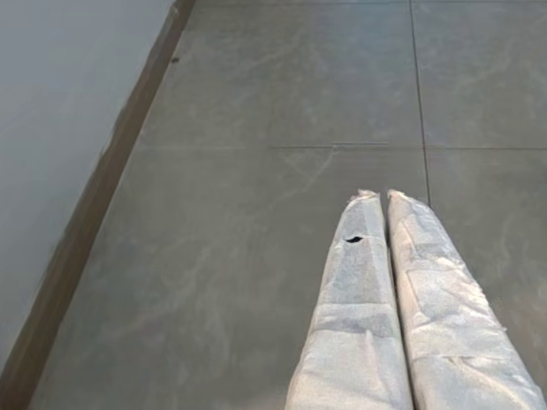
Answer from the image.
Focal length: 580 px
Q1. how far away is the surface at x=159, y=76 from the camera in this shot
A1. 139 cm

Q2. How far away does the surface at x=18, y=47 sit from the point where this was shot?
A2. 87 cm

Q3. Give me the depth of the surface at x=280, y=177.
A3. 113 cm

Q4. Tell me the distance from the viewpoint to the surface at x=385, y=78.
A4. 133 cm

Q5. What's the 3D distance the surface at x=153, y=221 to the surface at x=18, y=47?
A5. 36 cm

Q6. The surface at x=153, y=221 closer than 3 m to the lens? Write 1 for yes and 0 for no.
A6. 1

